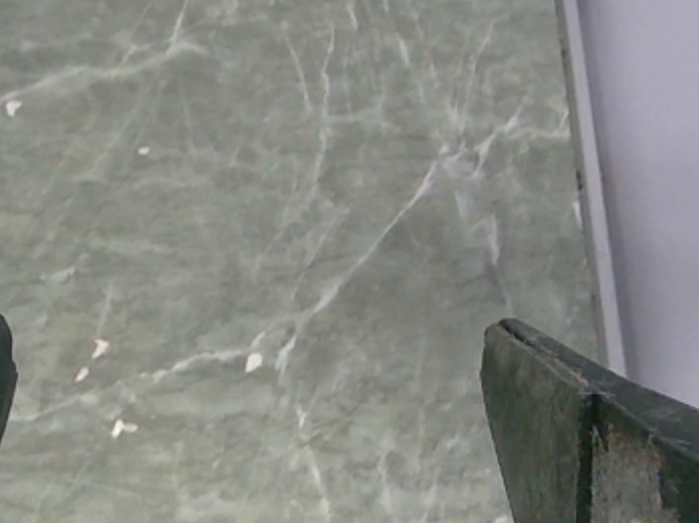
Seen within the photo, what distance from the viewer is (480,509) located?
0.411 meters

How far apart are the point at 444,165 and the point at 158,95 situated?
0.175 meters

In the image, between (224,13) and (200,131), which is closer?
(200,131)

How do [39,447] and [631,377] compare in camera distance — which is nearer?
[39,447]

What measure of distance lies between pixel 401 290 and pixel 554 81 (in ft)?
0.624

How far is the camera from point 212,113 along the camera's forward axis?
0.454 meters

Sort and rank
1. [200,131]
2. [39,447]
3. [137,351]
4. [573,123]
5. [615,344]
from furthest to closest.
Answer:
1. [573,123]
2. [615,344]
3. [200,131]
4. [137,351]
5. [39,447]

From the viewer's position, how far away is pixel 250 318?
16.31 inches

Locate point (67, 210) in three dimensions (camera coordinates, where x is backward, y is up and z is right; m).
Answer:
(-0.409, 0.027, -0.150)

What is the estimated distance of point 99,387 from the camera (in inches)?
15.02

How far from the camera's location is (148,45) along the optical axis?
18.07 inches

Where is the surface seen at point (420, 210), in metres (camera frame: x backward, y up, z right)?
(-0.466, 0.030, 0.040)

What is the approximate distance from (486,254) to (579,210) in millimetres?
73

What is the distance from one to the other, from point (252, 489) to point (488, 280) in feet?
0.583

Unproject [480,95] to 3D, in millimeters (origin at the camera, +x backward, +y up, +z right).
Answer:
(-509, 106, 82)

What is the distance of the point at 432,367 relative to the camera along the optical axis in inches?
17.02

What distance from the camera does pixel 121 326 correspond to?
1.295 feet

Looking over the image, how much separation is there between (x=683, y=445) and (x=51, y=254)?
0.364 m

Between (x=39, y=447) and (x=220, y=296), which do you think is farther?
(x=220, y=296)

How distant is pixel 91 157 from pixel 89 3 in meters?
0.106

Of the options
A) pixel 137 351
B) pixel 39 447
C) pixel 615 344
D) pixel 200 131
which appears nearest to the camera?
pixel 39 447

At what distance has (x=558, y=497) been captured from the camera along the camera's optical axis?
117 mm

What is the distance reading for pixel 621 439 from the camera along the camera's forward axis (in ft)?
0.320
